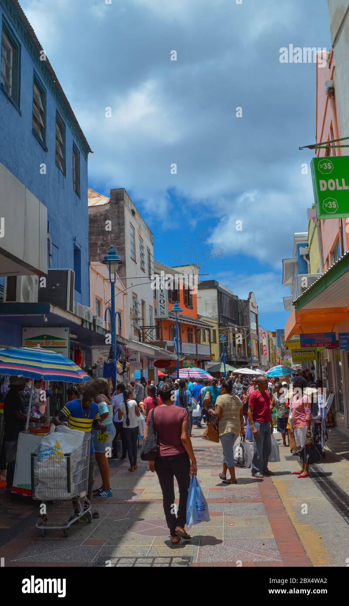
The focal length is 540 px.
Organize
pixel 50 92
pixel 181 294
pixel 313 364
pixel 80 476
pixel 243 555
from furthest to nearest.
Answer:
pixel 181 294
pixel 313 364
pixel 50 92
pixel 80 476
pixel 243 555

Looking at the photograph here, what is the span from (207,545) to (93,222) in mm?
24200

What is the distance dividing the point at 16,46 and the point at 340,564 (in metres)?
11.7

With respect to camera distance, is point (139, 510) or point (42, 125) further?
point (42, 125)

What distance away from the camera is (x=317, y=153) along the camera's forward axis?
1280 centimetres

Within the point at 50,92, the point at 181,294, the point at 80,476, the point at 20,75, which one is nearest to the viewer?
the point at 80,476

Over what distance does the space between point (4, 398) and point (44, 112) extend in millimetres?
7892

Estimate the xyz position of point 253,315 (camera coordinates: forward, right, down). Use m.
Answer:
(77.88, 11.43, 1.80)

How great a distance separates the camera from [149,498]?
7820 mm

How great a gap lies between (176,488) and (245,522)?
2210mm

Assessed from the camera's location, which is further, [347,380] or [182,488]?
[347,380]

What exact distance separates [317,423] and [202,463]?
2594 mm

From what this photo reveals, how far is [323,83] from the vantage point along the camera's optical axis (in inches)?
590

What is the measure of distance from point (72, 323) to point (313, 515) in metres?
6.75

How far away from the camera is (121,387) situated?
1102cm

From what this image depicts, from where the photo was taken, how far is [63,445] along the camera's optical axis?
6.03 meters

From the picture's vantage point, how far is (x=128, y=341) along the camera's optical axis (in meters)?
21.5

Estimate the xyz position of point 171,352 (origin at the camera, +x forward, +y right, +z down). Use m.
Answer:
(36.94, -0.18, 3.37)

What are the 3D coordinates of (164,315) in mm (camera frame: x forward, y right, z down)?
(34750, -620, 832)

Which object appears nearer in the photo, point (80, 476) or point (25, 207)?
point (80, 476)

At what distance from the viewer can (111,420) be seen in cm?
838

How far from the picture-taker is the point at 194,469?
5.64 meters

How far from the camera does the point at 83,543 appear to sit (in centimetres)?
566
